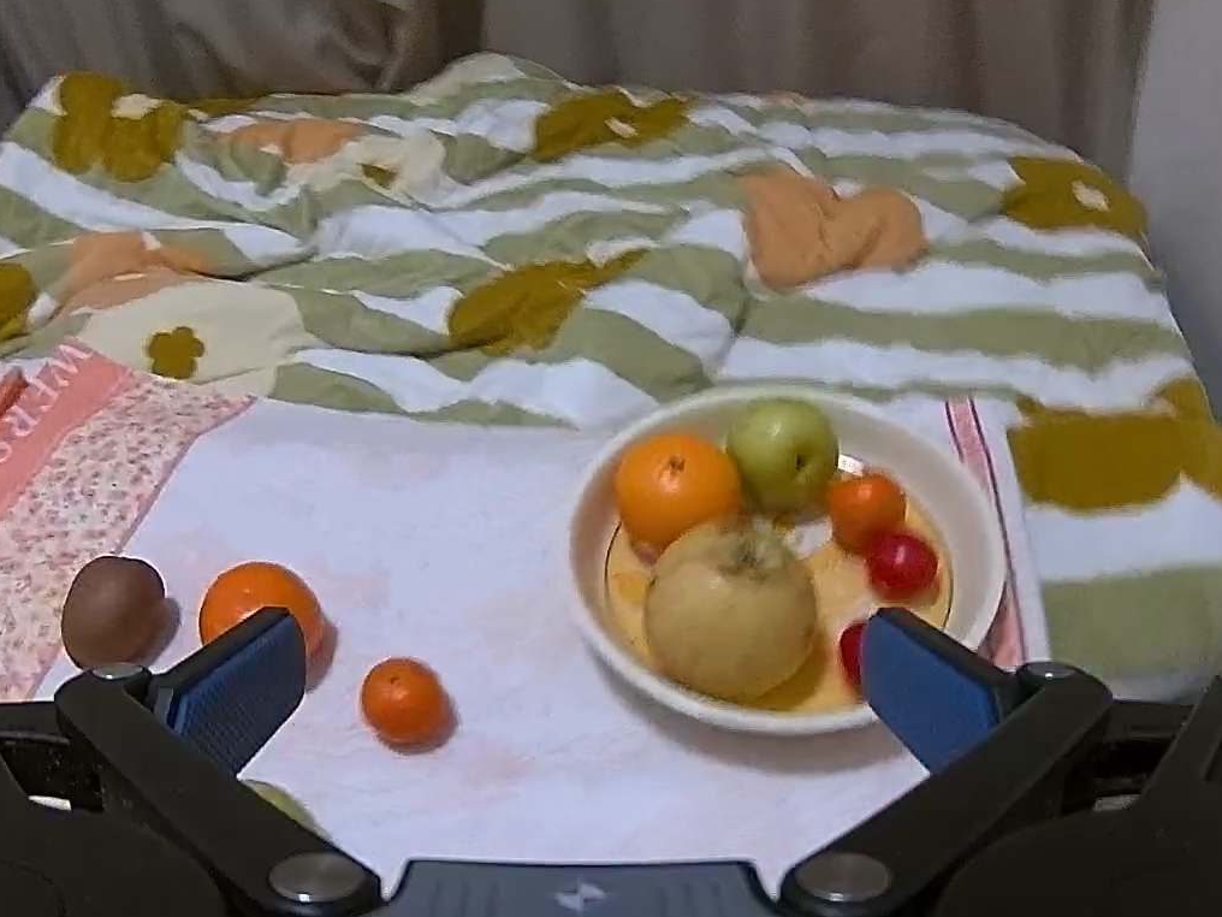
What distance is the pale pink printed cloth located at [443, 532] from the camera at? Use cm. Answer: 45.3 cm
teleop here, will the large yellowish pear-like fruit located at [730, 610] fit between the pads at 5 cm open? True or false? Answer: false
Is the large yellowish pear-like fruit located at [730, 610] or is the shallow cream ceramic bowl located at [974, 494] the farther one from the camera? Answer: the shallow cream ceramic bowl
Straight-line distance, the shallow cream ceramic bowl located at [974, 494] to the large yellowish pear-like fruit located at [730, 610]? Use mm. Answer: 150 mm
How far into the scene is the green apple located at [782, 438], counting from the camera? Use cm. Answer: 41.2 cm
